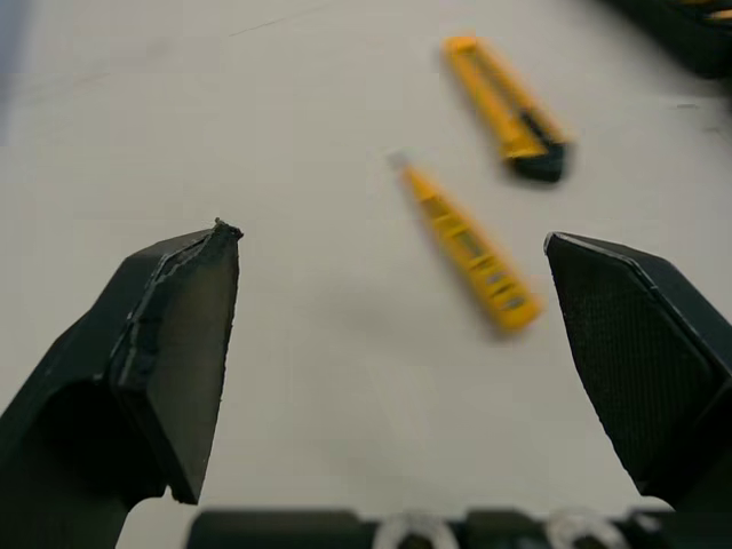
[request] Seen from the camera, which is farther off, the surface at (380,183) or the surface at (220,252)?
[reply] The surface at (380,183).
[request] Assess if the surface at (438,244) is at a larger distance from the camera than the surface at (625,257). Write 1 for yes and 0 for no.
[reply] 1
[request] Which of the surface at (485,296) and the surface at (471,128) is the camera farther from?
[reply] The surface at (471,128).
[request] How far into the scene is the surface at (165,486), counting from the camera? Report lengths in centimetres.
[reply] 6.4 cm.
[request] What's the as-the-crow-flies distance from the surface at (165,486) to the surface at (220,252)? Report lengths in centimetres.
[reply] 4.1 cm.
